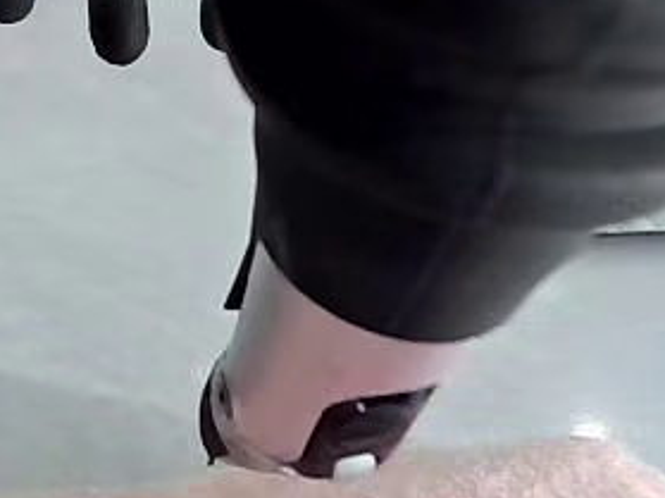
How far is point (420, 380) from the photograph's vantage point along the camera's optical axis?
101 mm

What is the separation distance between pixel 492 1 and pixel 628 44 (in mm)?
12

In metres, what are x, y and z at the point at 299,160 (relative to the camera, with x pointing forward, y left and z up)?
(0.073, 0.003, 0.009)

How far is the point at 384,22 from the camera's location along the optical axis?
61 millimetres

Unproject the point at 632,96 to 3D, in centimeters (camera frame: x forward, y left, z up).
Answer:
(6.7, -2.6, 1.4)

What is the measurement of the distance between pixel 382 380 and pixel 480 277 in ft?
0.08

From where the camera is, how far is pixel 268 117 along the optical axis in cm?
7.3

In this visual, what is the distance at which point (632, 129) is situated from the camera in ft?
0.23

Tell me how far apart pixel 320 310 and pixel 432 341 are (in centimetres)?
1.4

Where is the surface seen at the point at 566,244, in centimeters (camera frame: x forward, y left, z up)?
(8.1, -2.4, 0.1)

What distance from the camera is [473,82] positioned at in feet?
0.21

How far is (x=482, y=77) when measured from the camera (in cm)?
6.4

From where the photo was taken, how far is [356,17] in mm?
62

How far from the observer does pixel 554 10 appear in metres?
0.06

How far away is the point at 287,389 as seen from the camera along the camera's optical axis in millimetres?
105

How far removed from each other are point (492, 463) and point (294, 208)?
0.09 m
